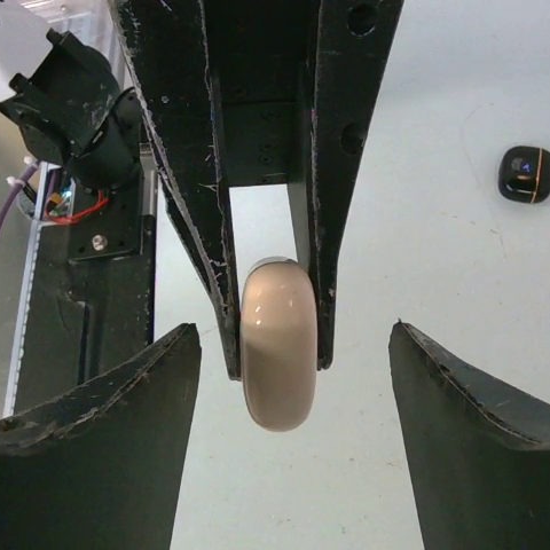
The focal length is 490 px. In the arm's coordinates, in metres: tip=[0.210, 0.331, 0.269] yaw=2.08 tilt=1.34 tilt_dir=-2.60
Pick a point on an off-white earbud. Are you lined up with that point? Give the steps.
Off-white earbud: at (276, 331)
Where the gripper would land if lowered vertically: (294, 333)
Error right in the image ≈ -0.004 m
Error up in the image ≈ -0.003 m
Image right, in the arm's axes = (cos(yaw), sin(yaw)) = (cos(2.08), sin(2.08)) = (-0.487, 0.873)
Image up, in the arm's axes = (-sin(yaw), cos(yaw)) = (-0.873, -0.487)
Move = error right · image right + error up · image up = -0.004 · (-0.487, 0.873) + (-0.003) · (-0.873, -0.487) = (0.005, -0.002) m
Goal = tip + move = (0.210, 0.331) + (0.005, -0.002) = (0.215, 0.329) m
Distance to move = √(0.005² + (-0.002)²) = 0.005 m
Lined up (within 0.02 m)? 0.005 < 0.02, so yes
